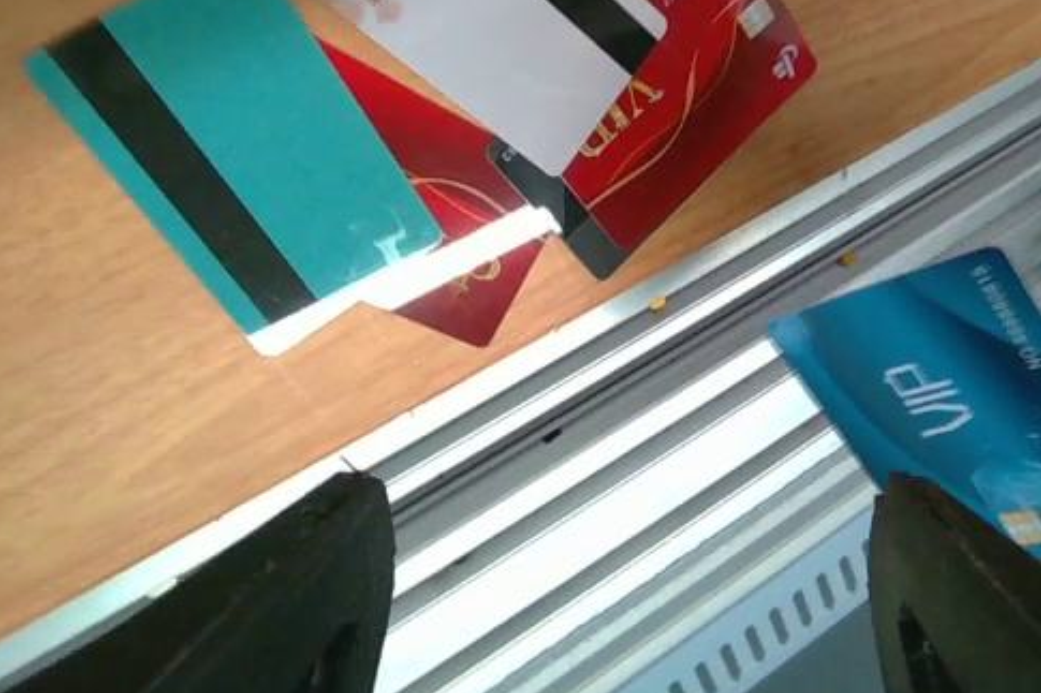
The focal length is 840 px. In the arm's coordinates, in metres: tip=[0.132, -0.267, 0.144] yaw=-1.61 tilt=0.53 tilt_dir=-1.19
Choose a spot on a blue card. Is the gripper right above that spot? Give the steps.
Blue card: pixel (939, 370)
Going straight down, the gripper lands at: (379, 237)
Gap right in the picture ≈ 0.089 m
Gap up in the picture ≈ -0.013 m
Picture right, in the arm's axes = (cos(yaw), sin(yaw)) = (cos(-1.61), sin(-1.61)) = (-0.039, -0.999)
Picture up, in the arm's axes = (-sin(yaw), cos(yaw)) = (0.999, -0.039)
Move = gap right × picture right + gap up × picture up = 0.089 × (-0.039, -0.999) + (-0.013) × (0.999, -0.039) = (-0.016, -0.088) m
Goal = tip + move = (0.132, -0.267) + (-0.016, -0.088) = (0.116, -0.355) m
Distance to move = √((-0.016)² + (-0.088)²) = 0.089 m
Lined up (within 0.02 m)? 0.089 ≥ 0.02, so no
